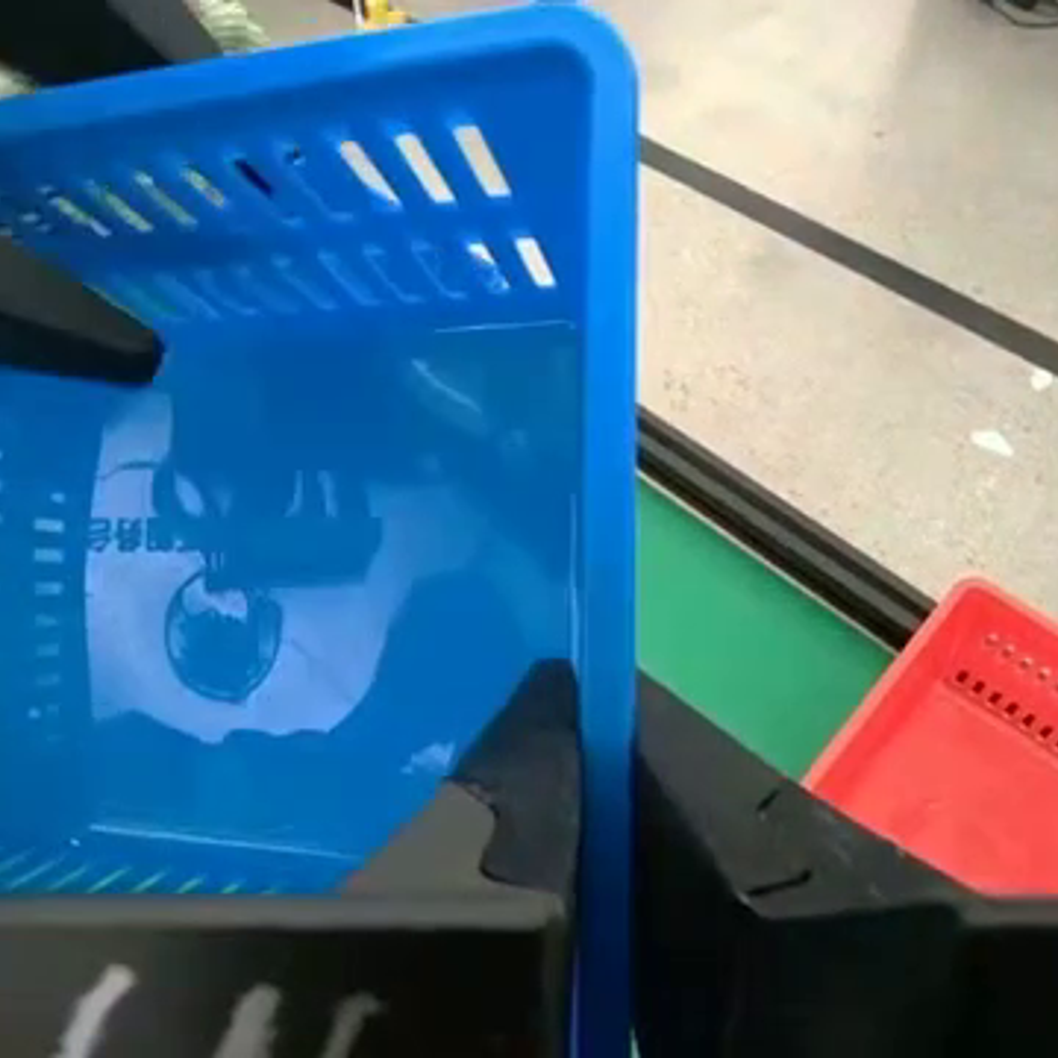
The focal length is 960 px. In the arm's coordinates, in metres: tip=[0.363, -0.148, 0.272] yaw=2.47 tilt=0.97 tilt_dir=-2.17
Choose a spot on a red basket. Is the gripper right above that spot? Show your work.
Red basket: at (1056, 756)
Spot straight below the gripper: (579, 698)
Offset right in the image ≈ 0.182 m
Offset up in the image ≈ 0.092 m (measured in the arm's xy plane; from this camera angle, the point appears below the landing spot)
Image right, in the arm's axes = (cos(yaw), sin(yaw)) = (cos(2.47), sin(2.47)) = (-0.783, 0.622)
Image up, in the arm's axes = (-sin(yaw), cos(yaw)) = (-0.622, -0.783)
Move = offset right × image right + offset up × image up = 0.182 × (-0.783, 0.622) + 0.092 × (-0.622, -0.783) = (-0.200, 0.041) m
Goal = tip + move = (0.363, -0.148) + (-0.200, 0.041) = (0.163, -0.107) m
Length of the move = √((-0.200)² + 0.041²) = 0.204 m
Lined up (within 0.02 m)? 0.204 ≥ 0.02, so no
